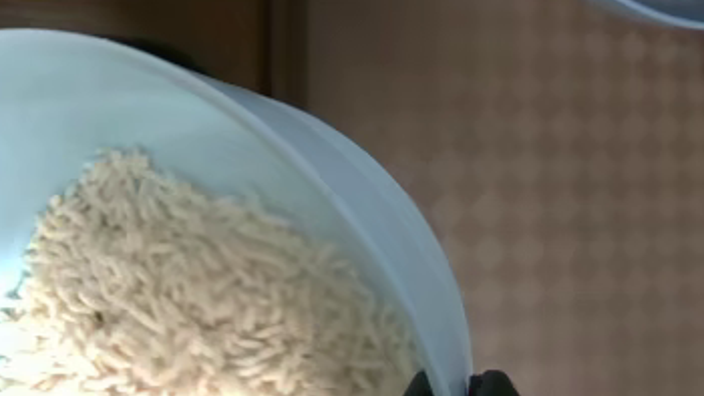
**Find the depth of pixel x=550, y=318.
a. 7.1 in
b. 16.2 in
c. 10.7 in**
c.

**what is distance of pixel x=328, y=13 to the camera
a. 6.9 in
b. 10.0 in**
b.

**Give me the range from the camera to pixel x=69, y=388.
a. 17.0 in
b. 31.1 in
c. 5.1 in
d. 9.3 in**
c.

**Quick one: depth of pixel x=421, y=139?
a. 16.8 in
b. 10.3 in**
b.

